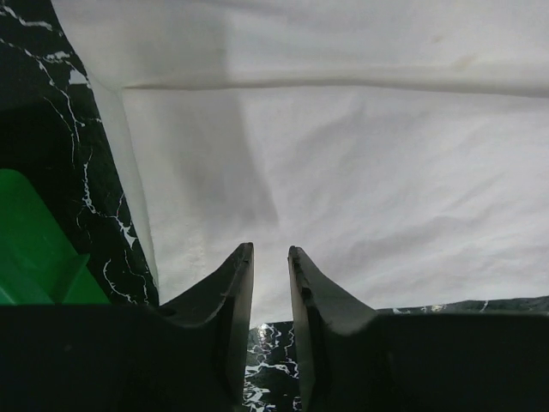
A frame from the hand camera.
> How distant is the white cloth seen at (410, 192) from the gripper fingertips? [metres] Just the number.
0.092
